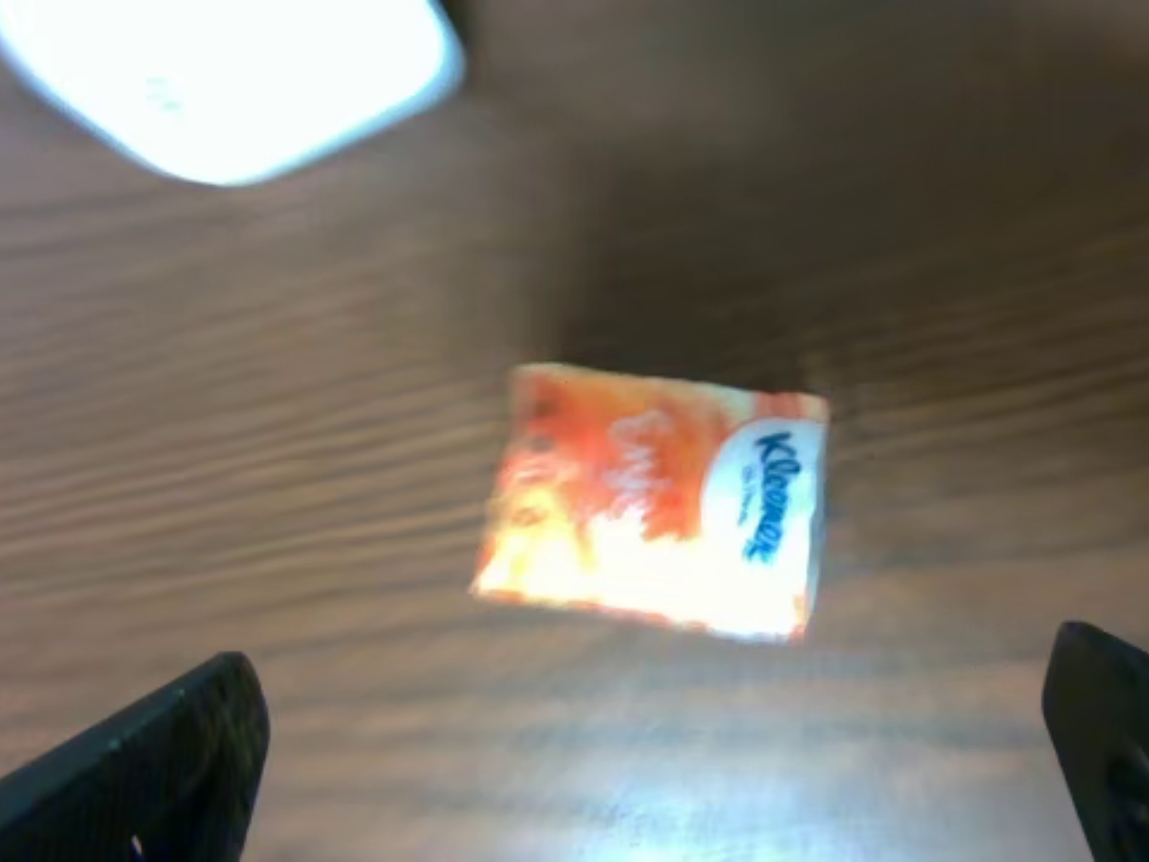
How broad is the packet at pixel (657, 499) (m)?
About 0.07 m.
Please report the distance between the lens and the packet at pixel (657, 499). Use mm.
About 160 mm.
